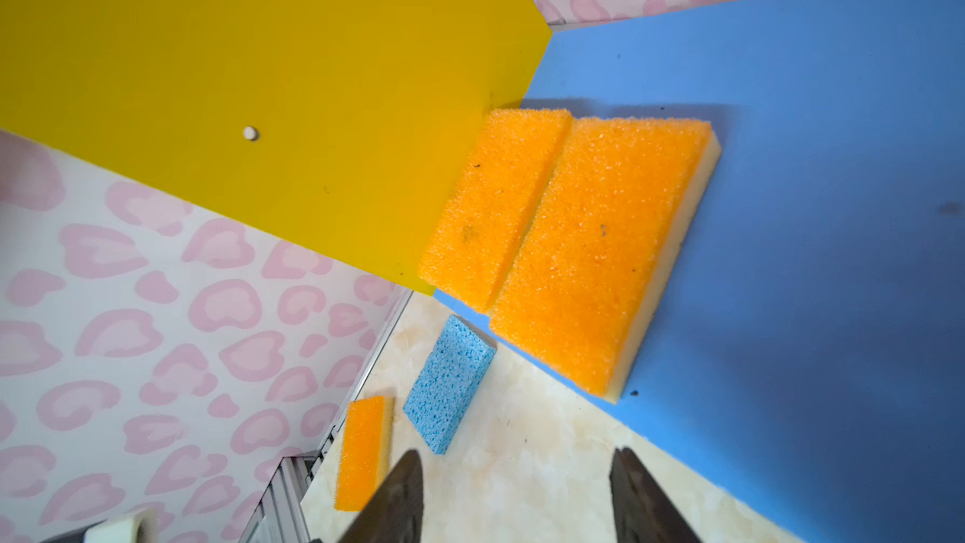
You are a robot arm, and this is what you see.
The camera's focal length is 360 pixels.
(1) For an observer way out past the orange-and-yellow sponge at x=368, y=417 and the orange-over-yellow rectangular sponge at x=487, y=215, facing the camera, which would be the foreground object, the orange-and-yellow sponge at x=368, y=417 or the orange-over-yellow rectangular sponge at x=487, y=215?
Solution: the orange-and-yellow sponge
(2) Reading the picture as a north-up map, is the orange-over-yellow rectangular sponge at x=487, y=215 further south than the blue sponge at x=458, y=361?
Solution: no
